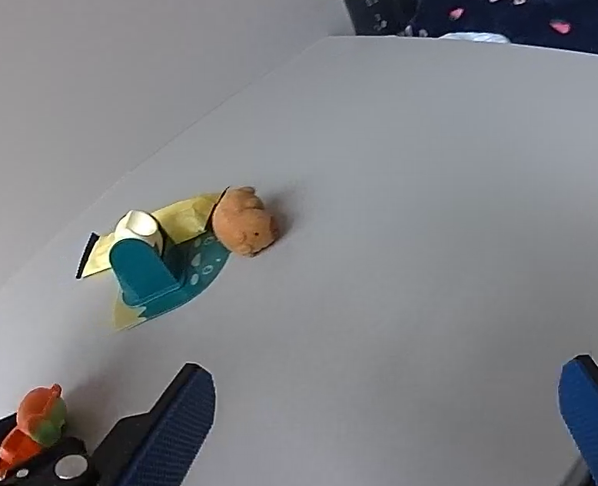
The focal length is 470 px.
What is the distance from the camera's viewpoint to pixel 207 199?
1.117ft

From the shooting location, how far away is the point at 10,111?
405 mm

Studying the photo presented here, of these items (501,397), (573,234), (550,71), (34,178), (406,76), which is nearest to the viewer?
(501,397)

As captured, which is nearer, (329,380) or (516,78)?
(329,380)

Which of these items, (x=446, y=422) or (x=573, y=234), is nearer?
(x=446, y=422)

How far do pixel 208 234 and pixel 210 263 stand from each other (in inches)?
1.23

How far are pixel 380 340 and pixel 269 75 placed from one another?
431 mm

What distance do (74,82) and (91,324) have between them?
0.27 metres

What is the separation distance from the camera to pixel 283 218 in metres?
0.31

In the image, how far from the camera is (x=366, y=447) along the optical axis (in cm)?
17.6

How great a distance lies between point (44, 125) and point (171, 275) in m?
0.27

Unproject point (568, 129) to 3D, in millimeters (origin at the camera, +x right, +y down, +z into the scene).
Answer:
(170, -74, 260)

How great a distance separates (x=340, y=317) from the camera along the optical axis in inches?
9.09

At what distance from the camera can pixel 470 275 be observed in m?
0.21

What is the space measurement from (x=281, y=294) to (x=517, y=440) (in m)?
0.15

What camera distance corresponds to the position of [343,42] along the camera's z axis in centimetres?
54.4

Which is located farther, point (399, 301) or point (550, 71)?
point (550, 71)

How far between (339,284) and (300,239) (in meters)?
0.05

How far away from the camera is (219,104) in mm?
542

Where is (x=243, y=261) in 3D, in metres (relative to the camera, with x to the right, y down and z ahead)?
(-0.035, 0.011, 0.297)

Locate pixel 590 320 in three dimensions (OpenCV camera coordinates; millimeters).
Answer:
(121, 33, 169)

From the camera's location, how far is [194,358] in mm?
253

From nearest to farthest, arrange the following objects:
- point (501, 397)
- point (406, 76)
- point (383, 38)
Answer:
point (501, 397) < point (406, 76) < point (383, 38)
